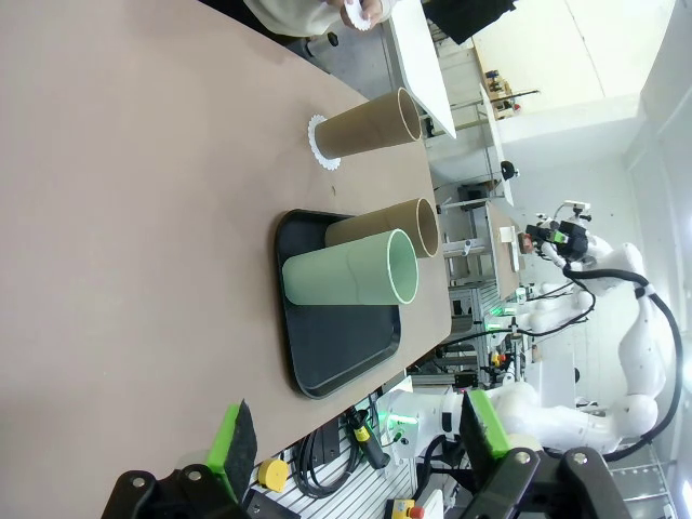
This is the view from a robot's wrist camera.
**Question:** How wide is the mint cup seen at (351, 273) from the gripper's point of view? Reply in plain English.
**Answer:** The mint cup seen at (351, 273) has a width of 7.5 centimeters.

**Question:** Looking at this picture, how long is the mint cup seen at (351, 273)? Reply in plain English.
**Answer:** Taking its longest dimension, the mint cup seen at (351, 273) measures about 17.2 centimeters.

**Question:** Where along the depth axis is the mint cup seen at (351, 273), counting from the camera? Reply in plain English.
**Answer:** The range from the camera to the mint cup seen at (351, 273) is 43.5 centimeters.

